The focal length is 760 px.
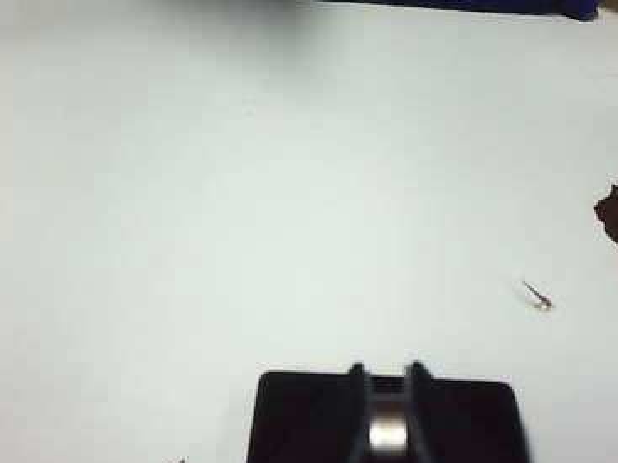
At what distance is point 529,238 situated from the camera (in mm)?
227

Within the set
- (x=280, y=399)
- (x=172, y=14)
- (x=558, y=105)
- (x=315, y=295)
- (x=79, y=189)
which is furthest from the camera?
(x=172, y=14)

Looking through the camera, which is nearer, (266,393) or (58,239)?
(266,393)

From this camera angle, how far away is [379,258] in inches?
8.59

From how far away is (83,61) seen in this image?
29.7 centimetres

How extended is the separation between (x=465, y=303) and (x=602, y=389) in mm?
40

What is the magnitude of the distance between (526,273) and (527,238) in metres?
0.016

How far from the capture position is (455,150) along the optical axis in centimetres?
26.0

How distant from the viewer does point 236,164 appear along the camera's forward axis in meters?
0.249

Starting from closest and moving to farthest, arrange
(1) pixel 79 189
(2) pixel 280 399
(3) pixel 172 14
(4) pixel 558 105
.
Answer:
(2) pixel 280 399, (1) pixel 79 189, (4) pixel 558 105, (3) pixel 172 14

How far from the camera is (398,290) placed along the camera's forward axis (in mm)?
209

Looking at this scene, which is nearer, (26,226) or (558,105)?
(26,226)

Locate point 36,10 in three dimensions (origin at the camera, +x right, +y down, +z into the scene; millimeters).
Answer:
(-114, -93, 327)

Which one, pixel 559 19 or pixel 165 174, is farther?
pixel 559 19

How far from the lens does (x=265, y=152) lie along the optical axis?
254mm

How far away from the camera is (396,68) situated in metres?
0.300

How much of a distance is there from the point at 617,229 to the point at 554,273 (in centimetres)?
3.2

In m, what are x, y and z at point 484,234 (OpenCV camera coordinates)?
(0.053, 0.001, 0.227)

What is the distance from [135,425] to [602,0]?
0.303 metres

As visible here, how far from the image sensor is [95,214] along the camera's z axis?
229 mm

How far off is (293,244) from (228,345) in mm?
40

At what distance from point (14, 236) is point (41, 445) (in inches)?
2.78

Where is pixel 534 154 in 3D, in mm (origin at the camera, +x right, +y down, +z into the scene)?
(78, -27, 260)
